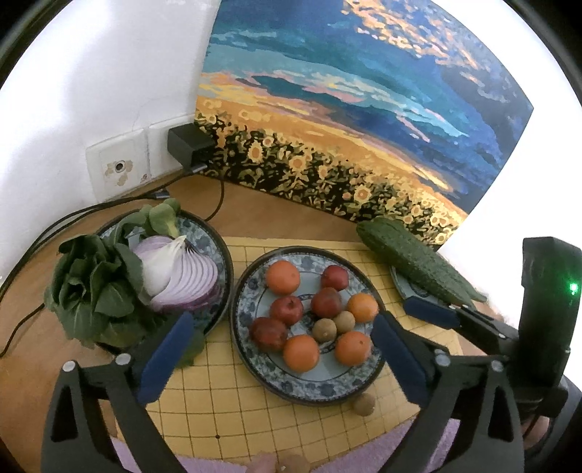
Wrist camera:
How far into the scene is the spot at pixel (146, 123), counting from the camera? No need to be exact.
22 centimeters
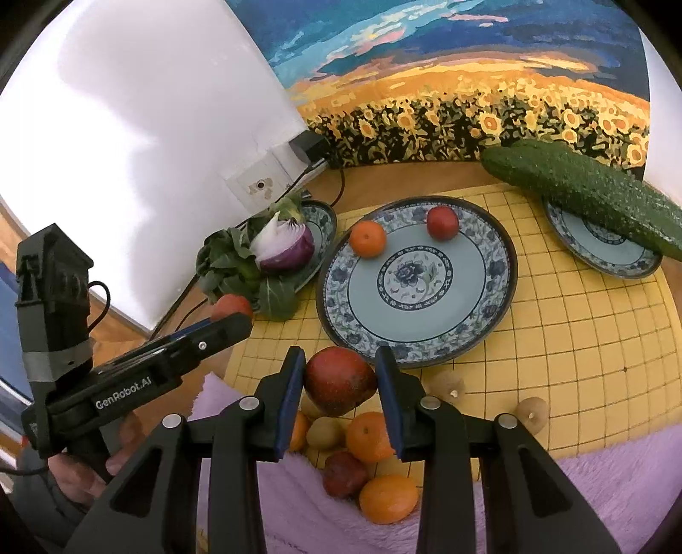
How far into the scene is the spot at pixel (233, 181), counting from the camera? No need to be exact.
38 centimeters
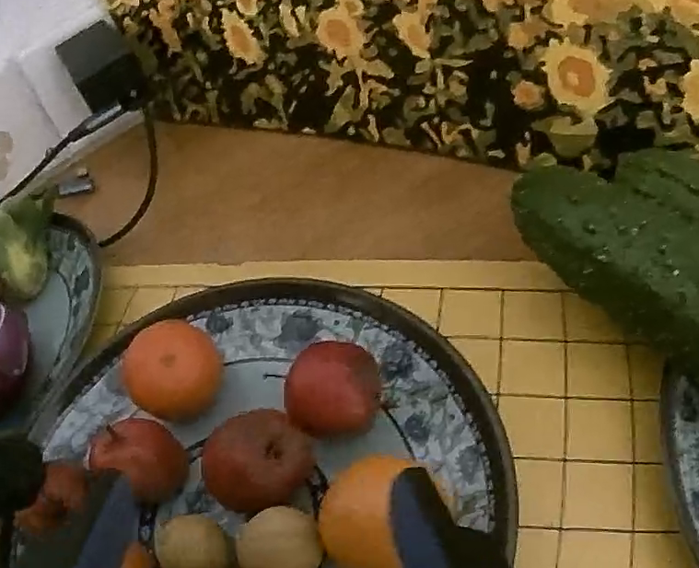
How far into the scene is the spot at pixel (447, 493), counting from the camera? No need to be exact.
16 centimeters
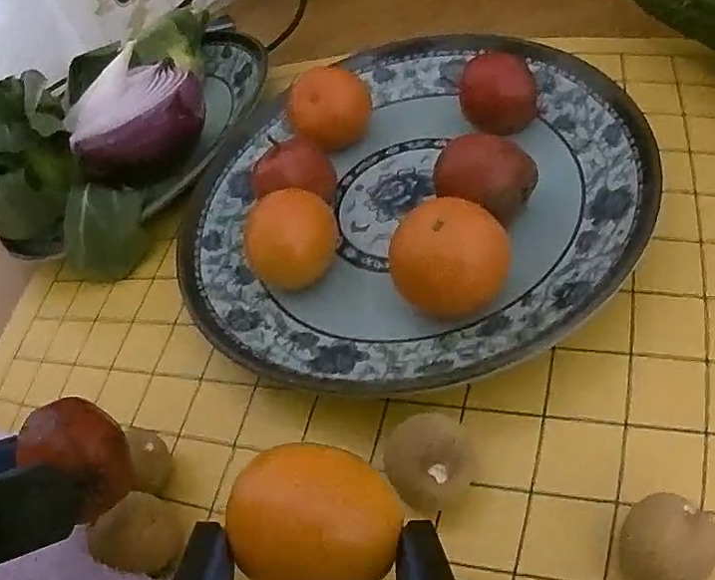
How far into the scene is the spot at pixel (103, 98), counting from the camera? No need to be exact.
26 centimeters
